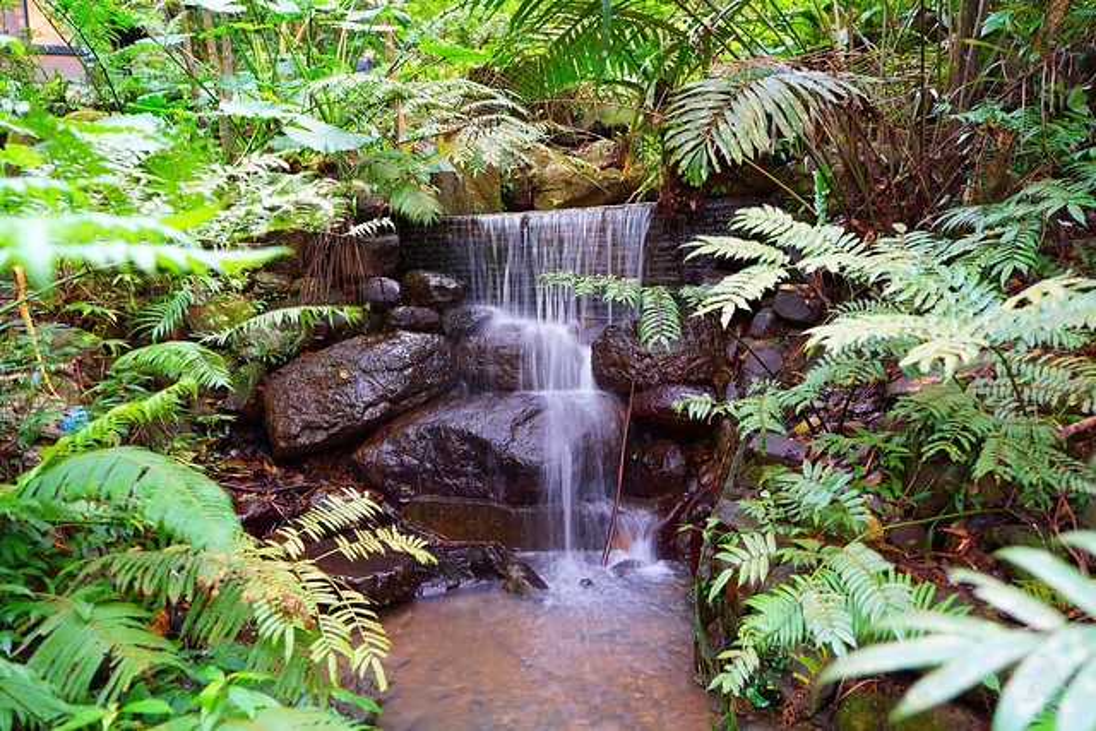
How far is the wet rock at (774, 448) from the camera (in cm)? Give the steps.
Endpoints: (747, 445), (807, 452)
Actual size: about 27.2 cm
Size in pixels = sqrt((807 - 747)^2 + (452 - 445)^2) = 60 px
Focal length: about 590 px
Distance from the camera = focal length * actual size / size in pixels = 590 * 27.2 / 60 = 267.5 cm
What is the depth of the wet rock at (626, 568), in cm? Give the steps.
Endpoints: (611, 572), (641, 561)
Actual size: about 19.9 cm
Size in pixels = sqrt((641 - 611)^2 + (572 - 561)^2) = 32 px
Distance from the camera = focal length * actual size / size in pixels = 590 * 19.9 / 32 = 366.9 cm
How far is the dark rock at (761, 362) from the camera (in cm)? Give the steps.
Endpoints: (747, 343), (746, 389)
Actual size: about 27.6 cm
Size in pixels = sqrt((747 - 746)^2 + (389 - 343)^2) = 46 px
Distance from the camera = focal length * actual size / size in pixels = 590 * 27.6 / 46 = 354.0 cm
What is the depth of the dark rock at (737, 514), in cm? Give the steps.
Endpoints: (712, 514), (757, 521)
Actual size: about 18.4 cm
Size in pixels = sqrt((757 - 712)^2 + (521 - 514)^2) = 46 px
Distance from the camera = focal length * actual size / size in pixels = 590 * 18.4 / 46 = 236.0 cm
